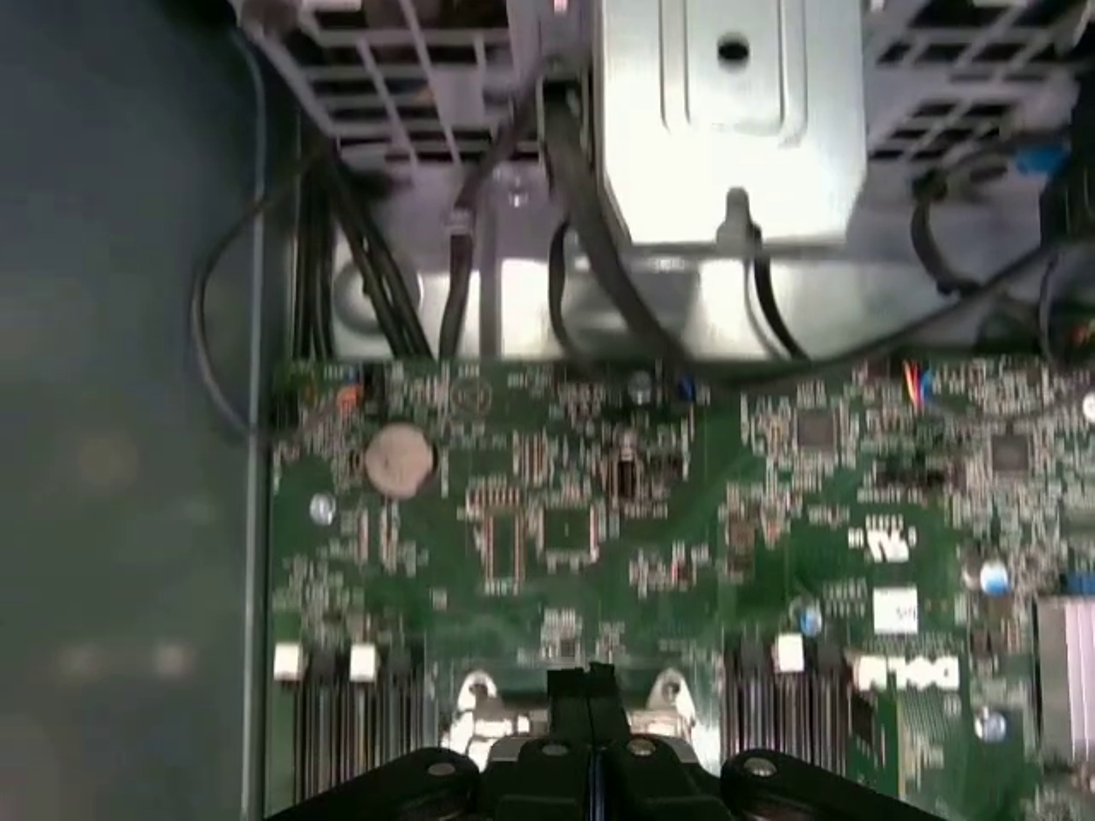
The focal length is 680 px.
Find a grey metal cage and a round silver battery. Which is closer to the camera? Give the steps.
Grey metal cage: pixel (728, 122), depth ≈ 12.3 cm
Round silver battery: pixel (399, 457), depth ≈ 19.6 cm
Compare the depths: 12.3 < 19.6
Closer to the camera: grey metal cage
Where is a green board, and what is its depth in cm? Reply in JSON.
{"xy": [550, 531], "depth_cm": 20.0}
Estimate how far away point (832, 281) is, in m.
0.217
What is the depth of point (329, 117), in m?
0.182
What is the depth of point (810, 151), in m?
0.123
